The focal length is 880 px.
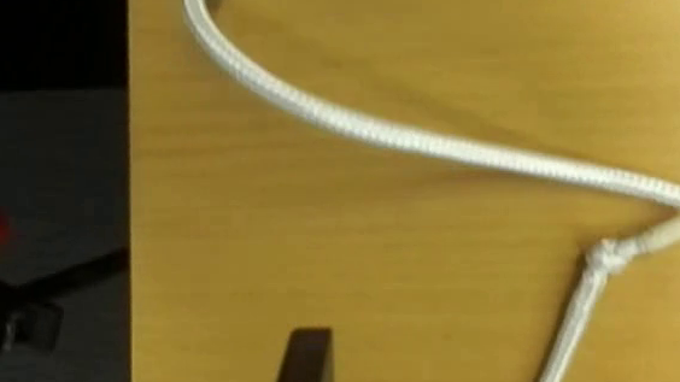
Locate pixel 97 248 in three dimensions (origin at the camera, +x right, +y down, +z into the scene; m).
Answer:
(-0.389, 0.095, 1.457)

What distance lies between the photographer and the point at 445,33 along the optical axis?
0.27m

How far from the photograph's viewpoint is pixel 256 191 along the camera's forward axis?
0.959ft

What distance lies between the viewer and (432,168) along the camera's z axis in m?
0.27

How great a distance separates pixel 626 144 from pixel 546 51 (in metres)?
0.04

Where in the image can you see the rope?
(475,151)

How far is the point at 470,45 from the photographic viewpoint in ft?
0.87

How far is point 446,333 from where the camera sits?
0.28 m

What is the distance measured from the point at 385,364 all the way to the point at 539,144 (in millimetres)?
88

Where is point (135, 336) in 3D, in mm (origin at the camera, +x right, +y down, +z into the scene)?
(-72, 52, 316)

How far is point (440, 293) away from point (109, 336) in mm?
1312

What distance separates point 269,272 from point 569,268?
0.322 feet

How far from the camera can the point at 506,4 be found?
0.26 m

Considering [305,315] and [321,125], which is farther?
[305,315]

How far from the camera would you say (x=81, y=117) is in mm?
1422

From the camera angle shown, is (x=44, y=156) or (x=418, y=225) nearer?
(x=418, y=225)

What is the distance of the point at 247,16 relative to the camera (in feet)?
0.93

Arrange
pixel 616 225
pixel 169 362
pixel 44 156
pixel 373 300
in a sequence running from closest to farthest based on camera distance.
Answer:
pixel 616 225, pixel 373 300, pixel 169 362, pixel 44 156
